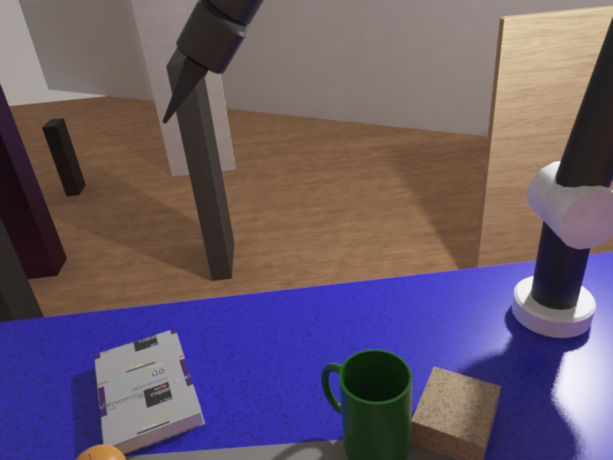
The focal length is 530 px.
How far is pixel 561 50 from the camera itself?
5.132 feet

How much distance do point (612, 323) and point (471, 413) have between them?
0.306 meters

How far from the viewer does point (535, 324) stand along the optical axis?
0.744 meters

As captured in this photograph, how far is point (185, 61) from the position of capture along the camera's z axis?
50.1cm

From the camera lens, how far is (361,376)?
0.609 metres

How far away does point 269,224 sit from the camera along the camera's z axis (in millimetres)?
2606

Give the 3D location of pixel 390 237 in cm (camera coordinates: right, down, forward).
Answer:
(38.3, 3.3, 241.7)

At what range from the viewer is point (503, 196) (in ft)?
5.927

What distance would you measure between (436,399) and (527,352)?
0.185 metres

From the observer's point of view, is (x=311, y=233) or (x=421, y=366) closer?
(x=421, y=366)

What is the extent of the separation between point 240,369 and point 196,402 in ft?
0.295

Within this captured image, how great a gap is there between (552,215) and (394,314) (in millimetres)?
272

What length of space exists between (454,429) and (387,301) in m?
0.278

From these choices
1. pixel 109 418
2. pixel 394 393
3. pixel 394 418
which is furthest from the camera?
pixel 109 418

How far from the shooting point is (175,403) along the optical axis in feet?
2.189

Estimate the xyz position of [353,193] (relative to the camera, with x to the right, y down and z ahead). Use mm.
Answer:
(250, -193, 2810)

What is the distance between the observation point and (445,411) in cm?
60.6

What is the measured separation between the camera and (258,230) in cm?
256.4

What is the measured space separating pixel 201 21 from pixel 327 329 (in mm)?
477

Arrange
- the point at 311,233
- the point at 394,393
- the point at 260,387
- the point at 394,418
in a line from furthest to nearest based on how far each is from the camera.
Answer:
the point at 311,233 > the point at 260,387 > the point at 394,393 > the point at 394,418

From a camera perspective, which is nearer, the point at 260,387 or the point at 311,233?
the point at 260,387

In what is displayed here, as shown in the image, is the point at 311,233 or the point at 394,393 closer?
the point at 394,393

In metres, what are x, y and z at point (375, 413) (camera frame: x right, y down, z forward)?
(0.070, 0.186, 0.535)
